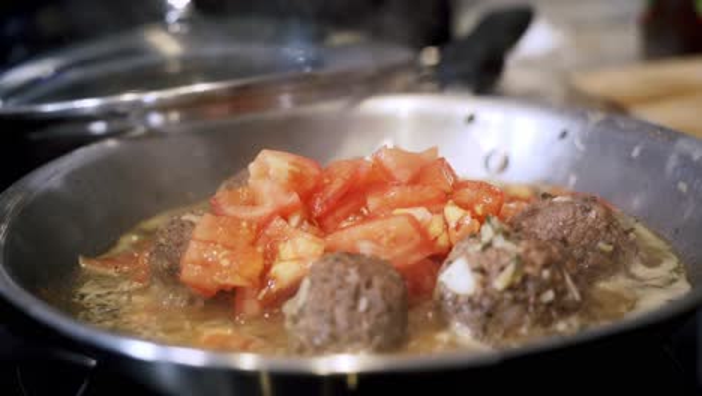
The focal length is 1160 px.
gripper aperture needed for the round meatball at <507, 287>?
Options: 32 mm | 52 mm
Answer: 52 mm
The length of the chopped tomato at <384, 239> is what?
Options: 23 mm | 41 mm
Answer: 41 mm
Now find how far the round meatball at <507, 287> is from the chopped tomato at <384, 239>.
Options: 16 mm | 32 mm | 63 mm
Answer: 63 mm
